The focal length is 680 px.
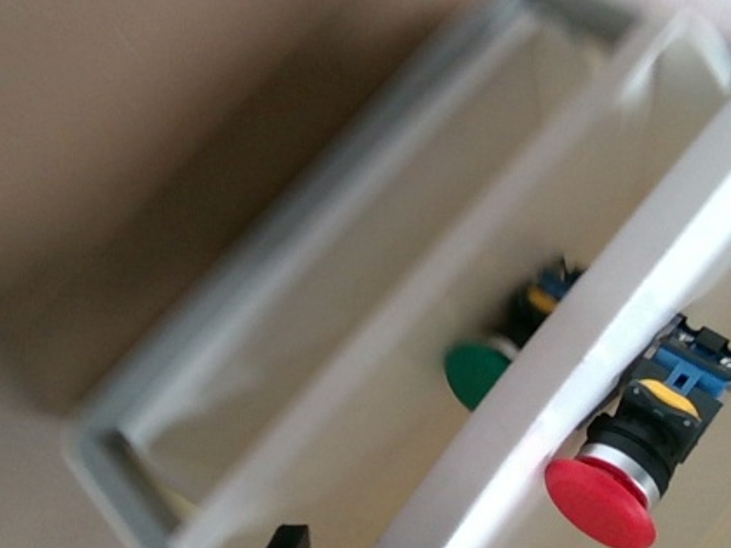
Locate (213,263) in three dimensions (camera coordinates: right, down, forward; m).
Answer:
(-0.061, -0.004, 0.278)

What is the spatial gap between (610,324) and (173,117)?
15.8cm

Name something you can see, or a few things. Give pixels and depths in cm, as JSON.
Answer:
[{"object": "red-capped button", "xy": [608, 493], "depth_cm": 19.6}, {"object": "green-capped button", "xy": [477, 371], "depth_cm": 27.2}]

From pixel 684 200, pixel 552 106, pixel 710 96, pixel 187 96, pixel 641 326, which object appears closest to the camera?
pixel 684 200

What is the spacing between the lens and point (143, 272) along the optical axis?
0.839 ft

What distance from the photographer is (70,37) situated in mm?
193

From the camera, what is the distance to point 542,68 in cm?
28.7

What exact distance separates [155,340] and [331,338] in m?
0.072

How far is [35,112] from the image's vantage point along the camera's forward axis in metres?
0.198

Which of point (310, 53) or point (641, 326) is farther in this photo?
point (310, 53)

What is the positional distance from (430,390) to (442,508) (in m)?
0.146

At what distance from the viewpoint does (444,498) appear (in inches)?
5.28

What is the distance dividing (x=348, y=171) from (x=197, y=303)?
0.275 ft

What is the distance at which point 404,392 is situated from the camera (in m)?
0.261

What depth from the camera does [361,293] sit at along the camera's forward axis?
0.291 metres

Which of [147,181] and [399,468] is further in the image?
[399,468]

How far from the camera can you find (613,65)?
243 mm

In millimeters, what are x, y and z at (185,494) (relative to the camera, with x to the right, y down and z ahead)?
(-70, 87, 263)
